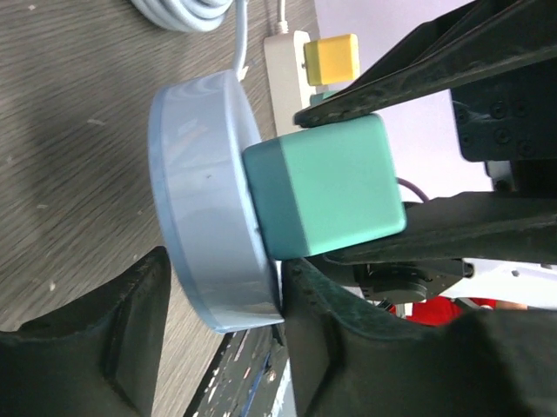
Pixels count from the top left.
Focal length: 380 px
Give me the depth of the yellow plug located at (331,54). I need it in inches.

approx. 13.6 inches

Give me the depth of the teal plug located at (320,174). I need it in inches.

approx. 4.6 inches

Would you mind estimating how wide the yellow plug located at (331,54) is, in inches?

approx. 1.9 inches

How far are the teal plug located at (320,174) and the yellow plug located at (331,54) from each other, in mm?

approx. 274 millimeters

